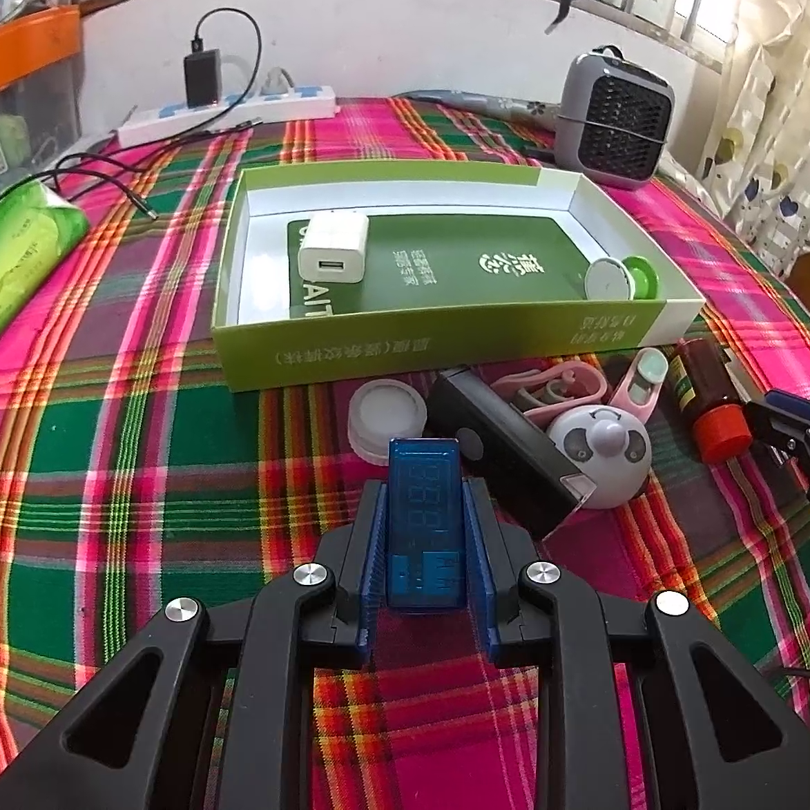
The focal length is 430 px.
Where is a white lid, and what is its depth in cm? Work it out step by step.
Position in the image: (387, 415)
Opposite edges: (349, 445), (415, 390)
Apparent span = √((415 - 349)² + (445 - 390)²) = 86 px
Actual span ≈ 3.1 cm
Depth = focal length · actual span / apparent span = 430 · 3.1 / 86 = 15.5 cm
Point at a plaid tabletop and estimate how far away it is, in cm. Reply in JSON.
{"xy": [75, 464], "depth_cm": 13.0}
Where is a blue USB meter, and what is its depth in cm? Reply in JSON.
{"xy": [424, 523], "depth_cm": 11.0}
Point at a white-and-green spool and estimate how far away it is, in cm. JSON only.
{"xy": [623, 277], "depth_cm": 19.6}
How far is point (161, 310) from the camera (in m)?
0.188
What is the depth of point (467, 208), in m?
0.276
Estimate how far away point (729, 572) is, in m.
0.133
